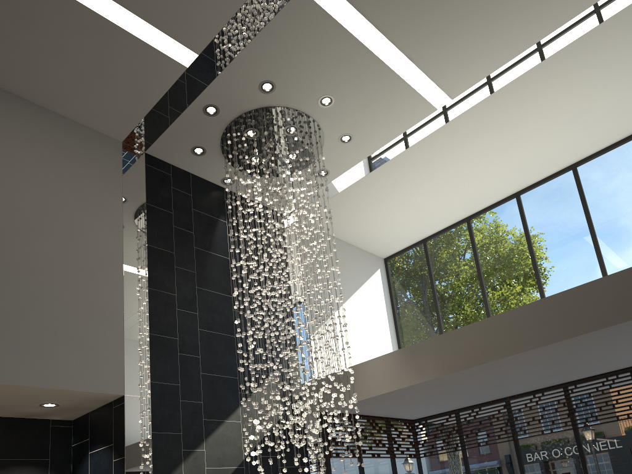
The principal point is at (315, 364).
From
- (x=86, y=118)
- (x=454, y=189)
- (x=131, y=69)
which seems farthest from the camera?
(x=454, y=189)

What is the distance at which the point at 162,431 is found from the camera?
5.73 meters

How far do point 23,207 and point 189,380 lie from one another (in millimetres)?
2437

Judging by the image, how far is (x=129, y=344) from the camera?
5737mm

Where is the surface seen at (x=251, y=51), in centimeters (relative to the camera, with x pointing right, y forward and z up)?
(-65, 538, 317)

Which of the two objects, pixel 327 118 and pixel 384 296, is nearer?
pixel 327 118

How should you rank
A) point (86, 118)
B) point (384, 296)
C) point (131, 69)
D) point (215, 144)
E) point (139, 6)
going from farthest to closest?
point (384, 296)
point (215, 144)
point (86, 118)
point (131, 69)
point (139, 6)

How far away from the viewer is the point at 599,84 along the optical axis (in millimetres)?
6354

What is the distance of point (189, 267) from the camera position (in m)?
6.62

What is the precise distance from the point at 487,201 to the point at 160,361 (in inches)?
229

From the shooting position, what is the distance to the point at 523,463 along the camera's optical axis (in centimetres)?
782

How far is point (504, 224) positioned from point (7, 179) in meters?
6.89

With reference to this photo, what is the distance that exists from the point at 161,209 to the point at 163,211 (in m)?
0.04

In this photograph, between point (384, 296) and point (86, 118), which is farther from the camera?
point (384, 296)

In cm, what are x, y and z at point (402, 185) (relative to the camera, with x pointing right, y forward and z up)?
(128, 790, 266)

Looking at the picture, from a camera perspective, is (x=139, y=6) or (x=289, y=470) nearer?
(x=139, y=6)

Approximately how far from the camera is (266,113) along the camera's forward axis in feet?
20.3

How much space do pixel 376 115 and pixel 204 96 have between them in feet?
6.73

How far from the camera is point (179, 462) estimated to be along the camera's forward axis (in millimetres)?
5782

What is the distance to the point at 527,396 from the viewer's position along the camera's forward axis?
784 centimetres

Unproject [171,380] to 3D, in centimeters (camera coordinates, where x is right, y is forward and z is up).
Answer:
(-163, 599, -18)

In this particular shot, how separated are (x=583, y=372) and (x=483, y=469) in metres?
2.18

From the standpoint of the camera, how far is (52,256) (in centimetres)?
538
